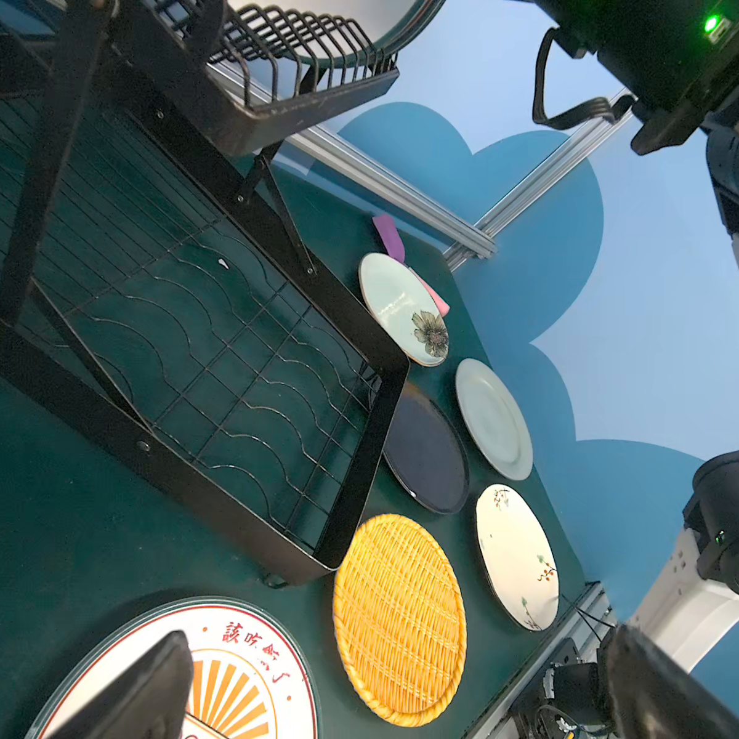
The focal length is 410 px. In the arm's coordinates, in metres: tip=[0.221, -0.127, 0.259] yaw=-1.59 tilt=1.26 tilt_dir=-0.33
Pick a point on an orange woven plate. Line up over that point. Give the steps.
Orange woven plate: at (399, 614)
Spot straight below the gripper: (94, 722)
Error right in the image ≈ 0.234 m
Error up in the image ≈ 0.091 m
Image right, in the arm's axes = (cos(yaw), sin(yaw)) = (cos(-1.59), sin(-1.59)) = (-0.019, -1.000)
Image up, in the arm's axes = (-sin(yaw), cos(yaw)) = (1.000, -0.019)
Move = error right × image right + error up × image up = 0.234 × (-0.019, -1.000) + 0.091 × (1.000, -0.019) = (0.087, -0.236) m
New position = tip + move = (0.221, -0.127) + (0.087, -0.236) = (0.308, -0.363) m
Distance to move = √(0.087² + (-0.236)²) = 0.252 m
Lined up before the move (within 0.02 m)? 0.252 ≥ 0.02, so no
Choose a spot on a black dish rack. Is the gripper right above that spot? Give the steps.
Black dish rack: at (194, 342)
Spot straight below the gripper: (94, 722)
Error right in the image ≈ -0.027 m, ignoring height (the point only appears right of the landing spot because of the viewpoint)
Error up in the image ≈ 0.259 m
Image right, in the arm's axes = (cos(yaw), sin(yaw)) = (cos(-1.59), sin(-1.59)) = (-0.019, -1.000)
Image up, in the arm's axes = (-sin(yaw), cos(yaw)) = (1.000, -0.019)
Move = error right × image right + error up × image up = -0.027 × (-0.019, -1.000) + 0.259 × (1.000, -0.019) = (0.260, 0.022) m
New position = tip + move = (0.221, -0.127) + (0.260, 0.022) = (0.481, -0.105) m
Distance to move = √(0.260² + 0.022²) = 0.261 m
Lined up (within 0.02 m)? 0.261 ≥ 0.02, so no
